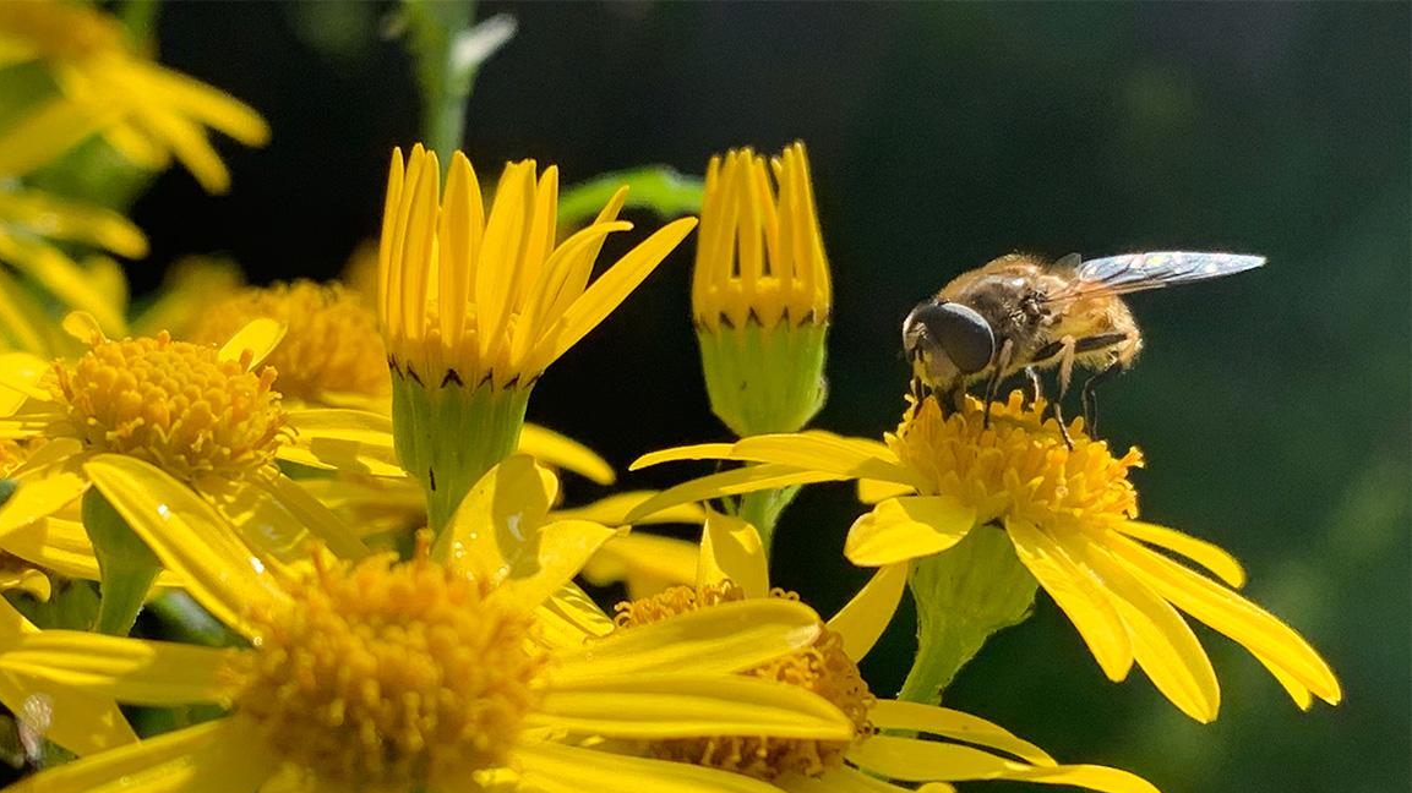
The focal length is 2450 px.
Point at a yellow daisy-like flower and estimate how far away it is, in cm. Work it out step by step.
Position in the image: (1041, 531)
Endpoints: (650, 455), (1337, 684)
Span in the image = sqrt((1337 - 650)**2 + (684 - 455)**2) = 724 px
Real span ~ 2.3 cm
Depth = focal length * real span / span in the image = 2450 * 2.3 / 724 = 7.8 cm
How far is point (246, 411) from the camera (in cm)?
7.4
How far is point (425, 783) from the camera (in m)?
0.06
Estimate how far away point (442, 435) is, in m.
0.07
